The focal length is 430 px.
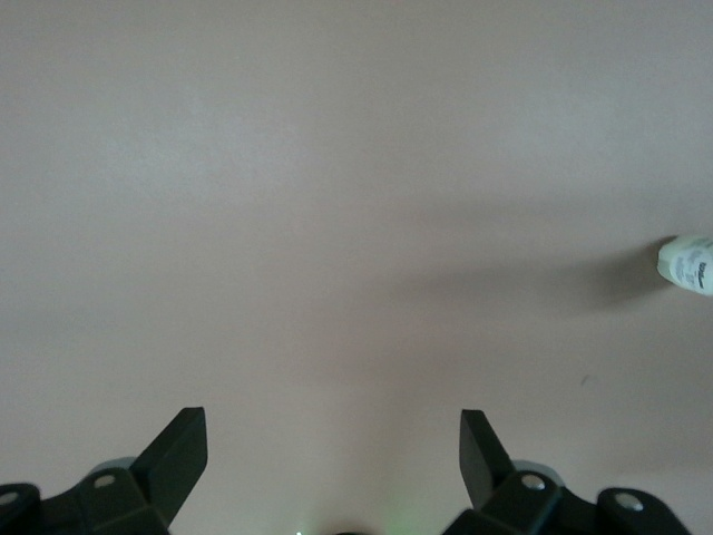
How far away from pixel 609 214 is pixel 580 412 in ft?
1.022

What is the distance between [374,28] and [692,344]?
2.163ft

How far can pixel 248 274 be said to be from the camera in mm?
610

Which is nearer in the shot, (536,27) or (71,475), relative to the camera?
(536,27)

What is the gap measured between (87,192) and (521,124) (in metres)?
0.593

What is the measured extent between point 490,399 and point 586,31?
0.529 meters

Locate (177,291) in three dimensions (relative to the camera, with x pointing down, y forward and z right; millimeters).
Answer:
(27, 611, -259)

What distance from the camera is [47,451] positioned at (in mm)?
658

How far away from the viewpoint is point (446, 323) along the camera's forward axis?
636 mm

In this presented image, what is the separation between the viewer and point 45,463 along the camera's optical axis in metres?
0.663

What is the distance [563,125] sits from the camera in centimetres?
58.1

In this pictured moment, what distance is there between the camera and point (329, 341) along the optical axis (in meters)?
0.636

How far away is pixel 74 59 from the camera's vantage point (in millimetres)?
542

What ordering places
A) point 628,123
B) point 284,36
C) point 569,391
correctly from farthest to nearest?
point 569,391, point 628,123, point 284,36

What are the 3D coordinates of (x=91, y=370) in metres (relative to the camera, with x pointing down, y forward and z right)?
(0.145, 0.633, -0.396)

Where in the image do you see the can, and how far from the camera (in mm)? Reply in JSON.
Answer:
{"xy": [687, 263], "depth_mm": 563}

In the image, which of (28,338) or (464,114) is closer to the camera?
(464,114)

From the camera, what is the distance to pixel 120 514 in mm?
98
